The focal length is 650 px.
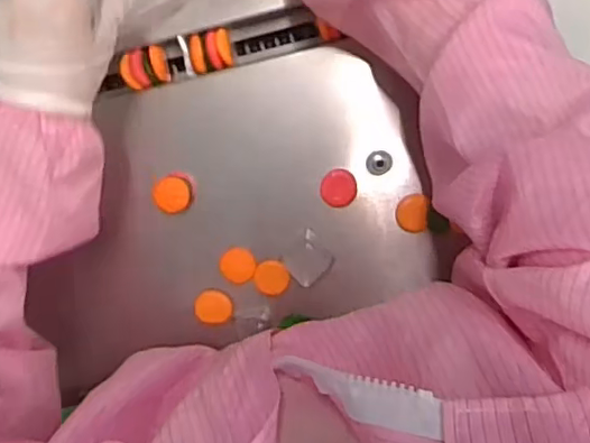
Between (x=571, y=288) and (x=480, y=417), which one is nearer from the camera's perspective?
(x=480, y=417)

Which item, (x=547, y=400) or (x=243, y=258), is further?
(x=243, y=258)

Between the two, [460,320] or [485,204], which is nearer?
[460,320]

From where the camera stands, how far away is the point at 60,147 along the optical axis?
0.384m

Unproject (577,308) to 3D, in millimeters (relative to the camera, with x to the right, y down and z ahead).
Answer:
(120, 37, 278)

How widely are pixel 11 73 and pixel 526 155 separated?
0.966 ft

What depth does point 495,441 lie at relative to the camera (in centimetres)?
24.4

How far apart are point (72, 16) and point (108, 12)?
39 millimetres

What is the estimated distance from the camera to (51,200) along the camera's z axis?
38.3 centimetres

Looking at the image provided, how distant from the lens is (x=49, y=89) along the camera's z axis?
38.6cm

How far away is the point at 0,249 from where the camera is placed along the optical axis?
380mm

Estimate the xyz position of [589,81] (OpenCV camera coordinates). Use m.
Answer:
(0.162, -0.077, 0.357)

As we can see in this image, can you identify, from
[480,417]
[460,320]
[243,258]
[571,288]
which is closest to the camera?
[480,417]

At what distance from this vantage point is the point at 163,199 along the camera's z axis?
0.489m

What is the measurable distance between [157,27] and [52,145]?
0.169 m

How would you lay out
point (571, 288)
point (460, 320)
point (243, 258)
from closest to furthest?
point (571, 288) < point (460, 320) < point (243, 258)

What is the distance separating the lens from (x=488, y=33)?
360 mm

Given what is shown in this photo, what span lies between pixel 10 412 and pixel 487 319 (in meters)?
0.316

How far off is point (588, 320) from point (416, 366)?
0.261ft

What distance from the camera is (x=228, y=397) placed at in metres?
0.345

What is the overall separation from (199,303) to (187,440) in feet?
0.637

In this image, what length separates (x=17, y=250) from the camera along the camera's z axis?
1.258ft

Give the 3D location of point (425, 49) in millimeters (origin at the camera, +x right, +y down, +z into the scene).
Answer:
(77, -102, 383)
